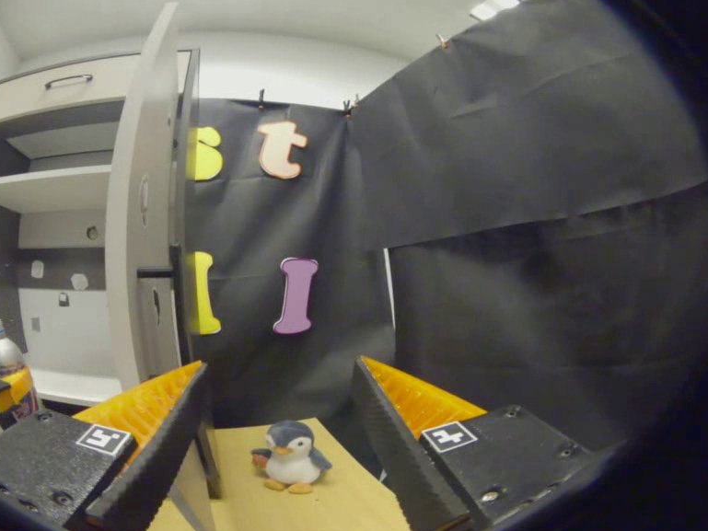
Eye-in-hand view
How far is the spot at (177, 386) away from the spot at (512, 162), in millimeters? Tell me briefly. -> About 772mm, straight-line.
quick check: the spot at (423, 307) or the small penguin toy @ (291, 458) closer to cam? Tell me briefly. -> The small penguin toy @ (291, 458) is nearer.
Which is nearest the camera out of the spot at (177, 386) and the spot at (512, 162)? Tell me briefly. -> Looks like the spot at (177, 386).
